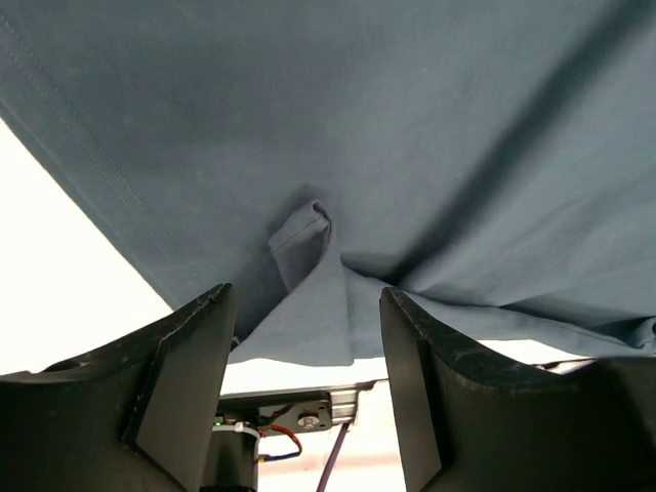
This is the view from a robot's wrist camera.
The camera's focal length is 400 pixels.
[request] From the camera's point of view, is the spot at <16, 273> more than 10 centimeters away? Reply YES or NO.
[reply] YES.
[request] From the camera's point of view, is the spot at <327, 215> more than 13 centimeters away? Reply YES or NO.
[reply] YES.
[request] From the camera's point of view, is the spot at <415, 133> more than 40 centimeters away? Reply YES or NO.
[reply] NO.
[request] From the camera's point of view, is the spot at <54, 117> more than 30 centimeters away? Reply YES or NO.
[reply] NO.
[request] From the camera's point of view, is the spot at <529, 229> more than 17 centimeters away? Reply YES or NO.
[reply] YES.
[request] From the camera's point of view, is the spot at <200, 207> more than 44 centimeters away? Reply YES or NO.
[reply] NO.
